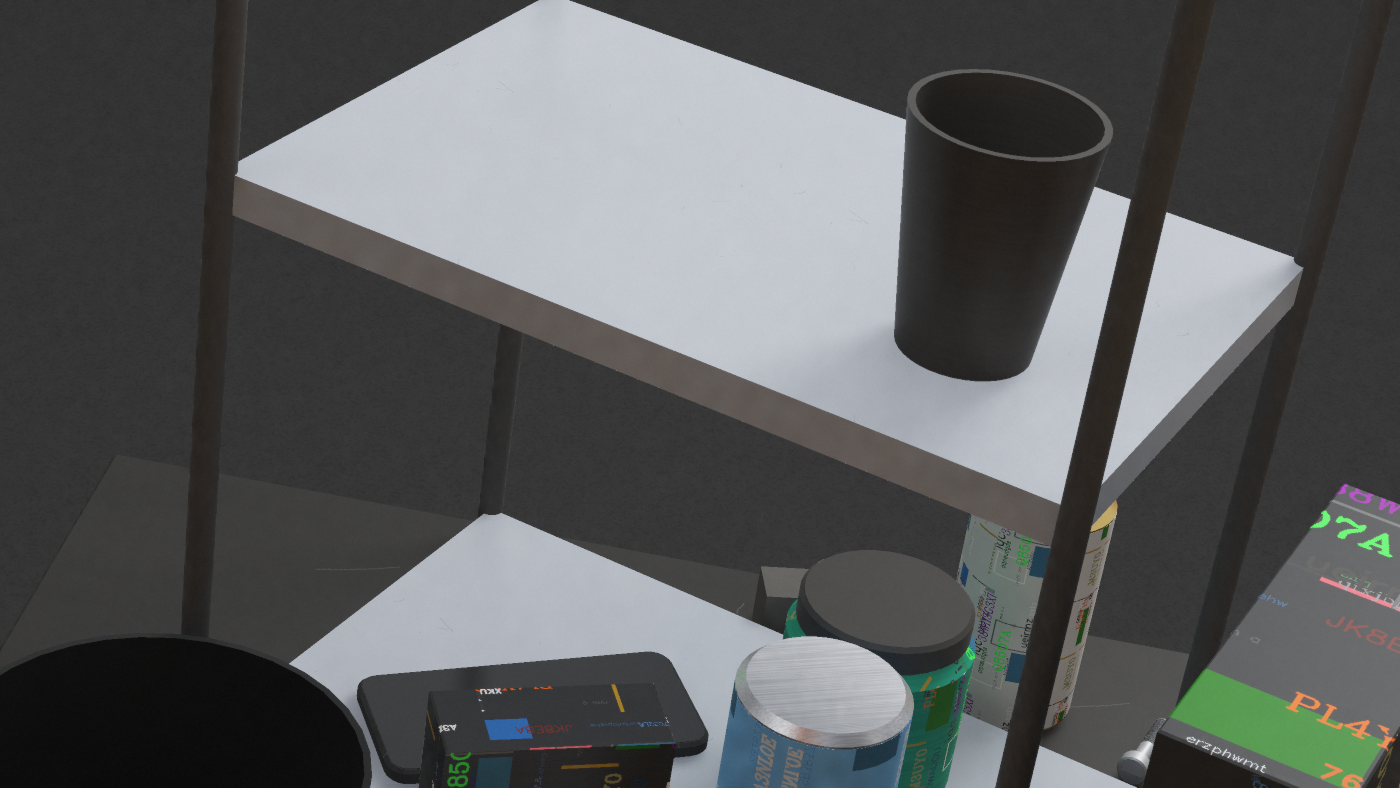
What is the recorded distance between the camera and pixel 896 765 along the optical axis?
122.5 cm

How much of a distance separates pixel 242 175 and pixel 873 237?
9.86 inches

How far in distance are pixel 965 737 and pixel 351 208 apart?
41.7 cm

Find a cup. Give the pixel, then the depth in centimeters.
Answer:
(989,215), 106.7 centimeters

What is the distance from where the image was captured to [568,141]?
48.75 inches

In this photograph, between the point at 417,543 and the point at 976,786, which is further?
the point at 417,543

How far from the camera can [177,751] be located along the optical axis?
1.277 meters

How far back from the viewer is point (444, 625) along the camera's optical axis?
141.6 cm

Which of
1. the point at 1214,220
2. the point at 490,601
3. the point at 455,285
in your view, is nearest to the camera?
the point at 455,285

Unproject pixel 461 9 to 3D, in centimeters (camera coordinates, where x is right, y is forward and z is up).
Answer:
(-32.3, 406.9, 52.1)

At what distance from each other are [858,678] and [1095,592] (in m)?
0.212

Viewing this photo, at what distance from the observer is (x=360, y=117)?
4.041ft

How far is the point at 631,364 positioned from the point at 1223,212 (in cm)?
282.3

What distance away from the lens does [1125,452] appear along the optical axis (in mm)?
1080

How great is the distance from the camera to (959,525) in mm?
3110

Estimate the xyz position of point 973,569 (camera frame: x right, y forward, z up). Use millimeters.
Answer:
(127, 1400, -82)

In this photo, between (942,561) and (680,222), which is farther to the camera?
(942,561)

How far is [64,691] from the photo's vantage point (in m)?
1.244
